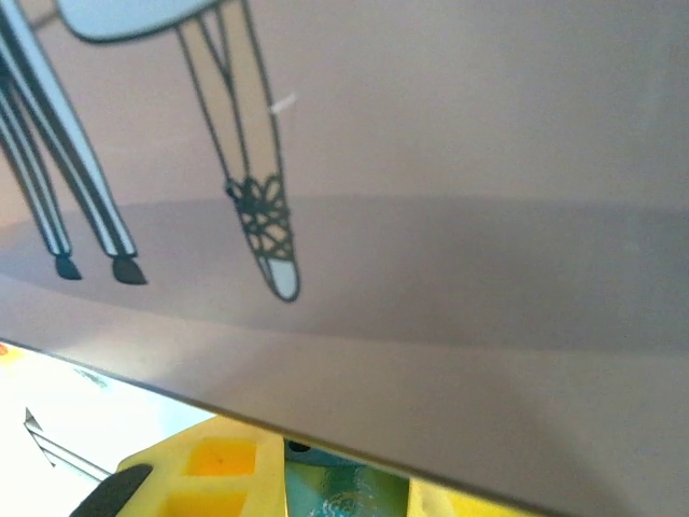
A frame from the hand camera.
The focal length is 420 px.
pixel x=36, y=460 camera range ... 52.6 cm
